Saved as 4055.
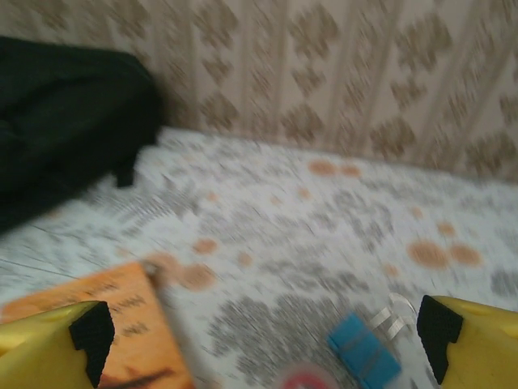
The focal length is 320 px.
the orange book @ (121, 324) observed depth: 9.4 inches
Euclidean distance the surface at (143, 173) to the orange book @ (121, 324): 9.2 inches
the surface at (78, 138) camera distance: 13.8 inches
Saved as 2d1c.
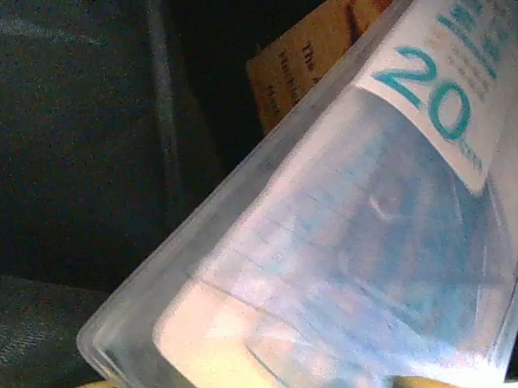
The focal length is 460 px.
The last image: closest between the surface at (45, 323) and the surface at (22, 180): The surface at (45, 323)
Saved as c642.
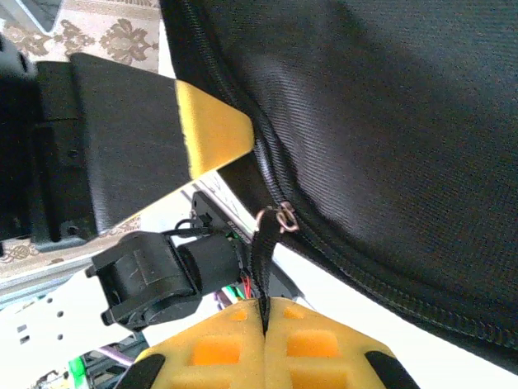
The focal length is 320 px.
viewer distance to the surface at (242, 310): 3.2 inches
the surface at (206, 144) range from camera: 4.6 inches
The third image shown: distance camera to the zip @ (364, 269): 4.4 inches
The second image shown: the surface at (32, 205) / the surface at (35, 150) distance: 0.6 inches
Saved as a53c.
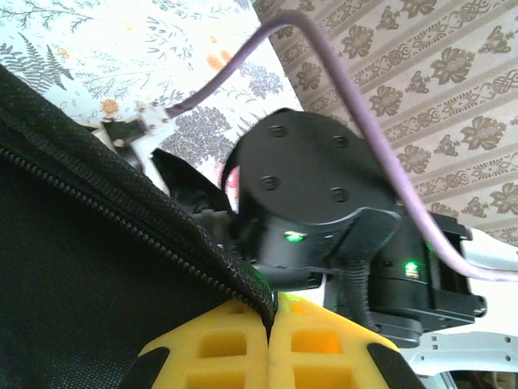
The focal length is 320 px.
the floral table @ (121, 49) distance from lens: 17.8 inches
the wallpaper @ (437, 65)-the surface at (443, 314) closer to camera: The surface at (443, 314)
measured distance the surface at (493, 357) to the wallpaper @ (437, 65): 20.0 inches
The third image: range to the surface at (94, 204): 4.2 inches
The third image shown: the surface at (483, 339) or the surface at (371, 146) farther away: The surface at (371, 146)
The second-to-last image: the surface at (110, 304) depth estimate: 11.0 inches
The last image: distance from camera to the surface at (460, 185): 25.5 inches
